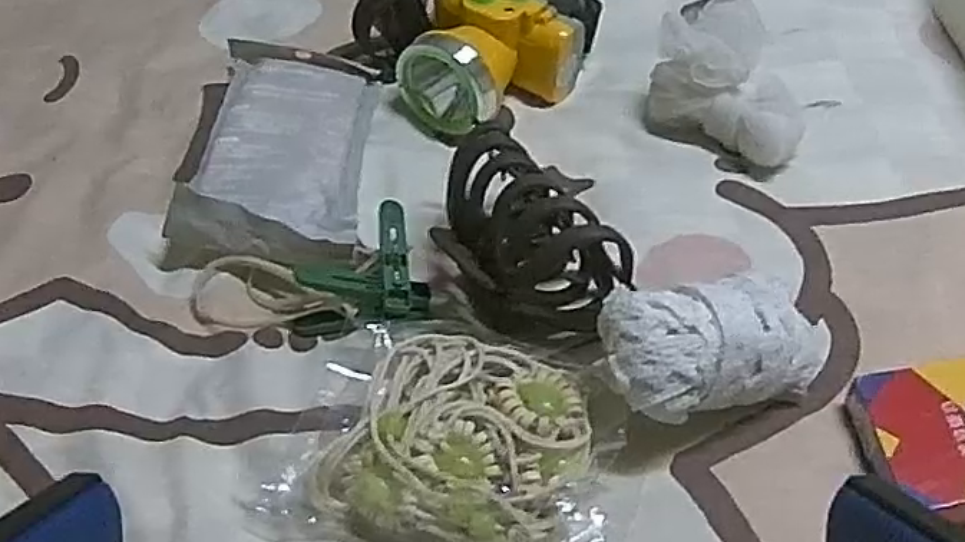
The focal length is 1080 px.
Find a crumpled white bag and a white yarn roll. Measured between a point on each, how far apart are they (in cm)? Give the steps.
Crumpled white bag: at (729, 93), depth ≈ 45.4 cm
White yarn roll: at (714, 344), depth ≈ 33.7 cm
Gap in the image plane ≈ 10.2 cm
Depth gap = 45.4 - 33.7 = 11.7 cm
Straight-line distance = sqrt(gap in the image plane^2 + depth gap^2) = sqrt(10.2^2 + 11.7^2) = 15.5 cm
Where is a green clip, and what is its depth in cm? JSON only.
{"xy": [384, 287], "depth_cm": 39.5}
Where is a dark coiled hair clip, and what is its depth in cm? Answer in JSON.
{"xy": [528, 244], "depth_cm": 37.6}
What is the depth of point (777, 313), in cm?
35.3
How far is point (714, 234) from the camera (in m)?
0.430
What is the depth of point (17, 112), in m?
0.486
